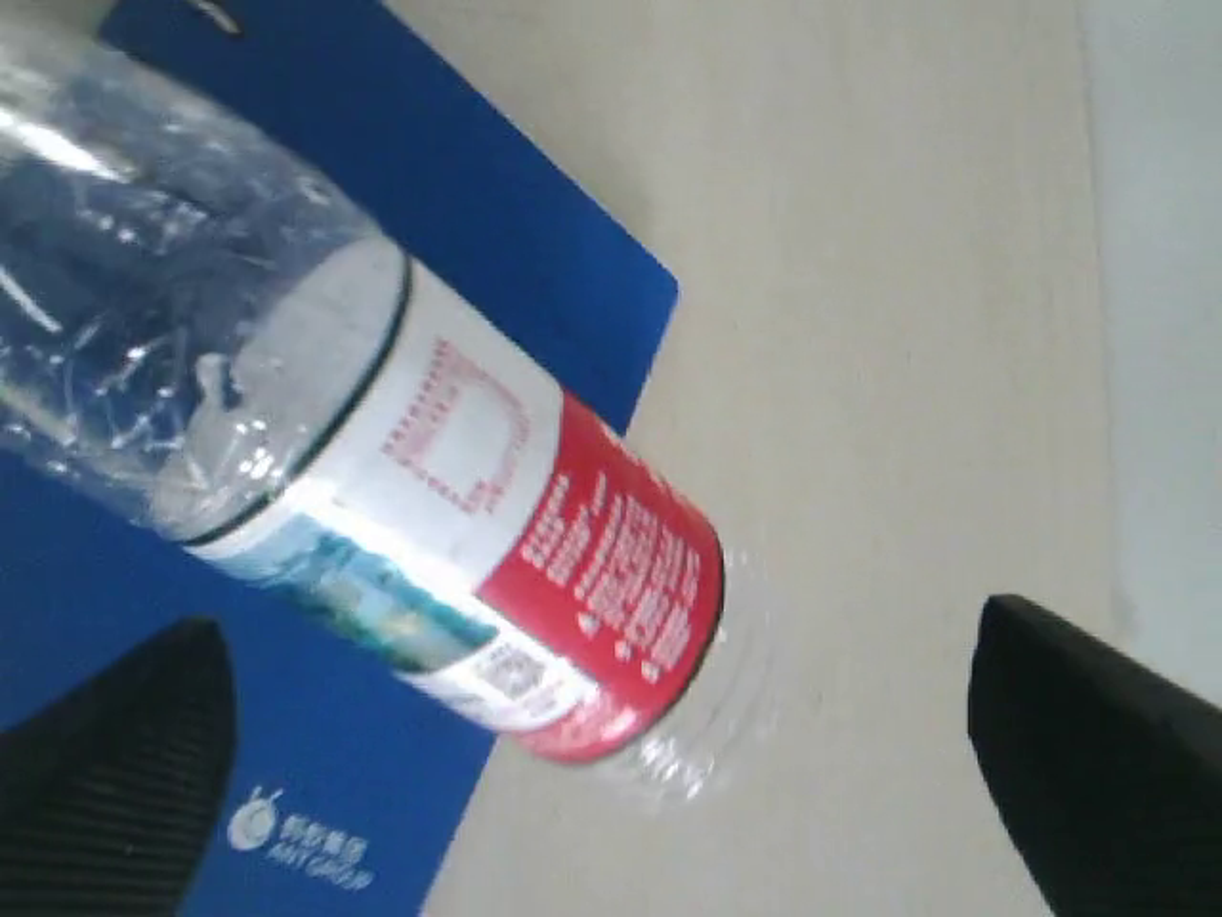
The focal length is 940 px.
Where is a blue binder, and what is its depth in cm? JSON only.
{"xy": [354, 774], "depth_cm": 8.1}
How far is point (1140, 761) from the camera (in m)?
0.080
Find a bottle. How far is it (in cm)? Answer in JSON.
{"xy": [231, 363], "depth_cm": 12.9}
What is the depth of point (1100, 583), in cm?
44.9
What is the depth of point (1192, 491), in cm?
43.1
